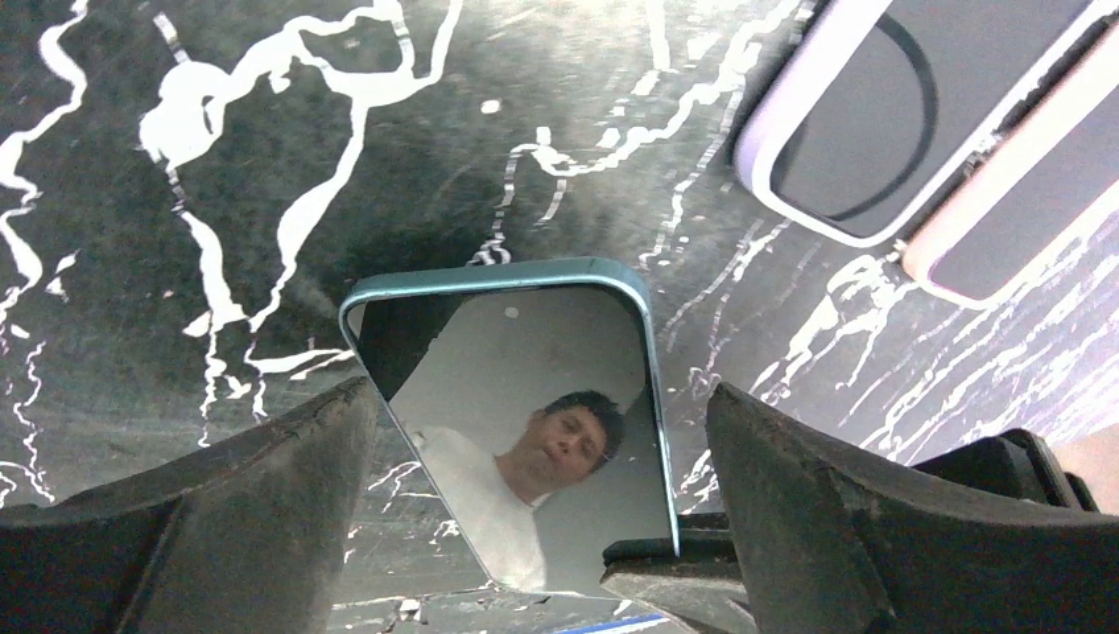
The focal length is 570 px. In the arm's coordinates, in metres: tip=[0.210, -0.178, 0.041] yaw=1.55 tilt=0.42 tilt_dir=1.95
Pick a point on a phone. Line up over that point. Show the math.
Phone: at (907, 75)
Going straight down, the gripper lands at: (540, 390)
Gap right in the image ~ 0.109 m
Gap up in the image ~ 0.064 m
Image right, in the arm's axes = (cos(yaw), sin(yaw)) = (cos(1.55), sin(1.55)) = (0.021, 1.000)
Image up, in the arm's axes = (-sin(yaw), cos(yaw)) = (-1.000, 0.021)
Move = gap right * image right + gap up * image up = 0.109 * (0.021, 1.000) + 0.064 * (-1.000, 0.021) = (-0.062, 0.110) m
New position = tip + move = (0.210, -0.178) + (-0.062, 0.110) = (0.148, -0.068) m
Distance to move = sqrt((-0.062)**2 + 0.110**2) = 0.126 m
Lined up before moving (within 0.02 m)? 0.126 >= 0.02, so no
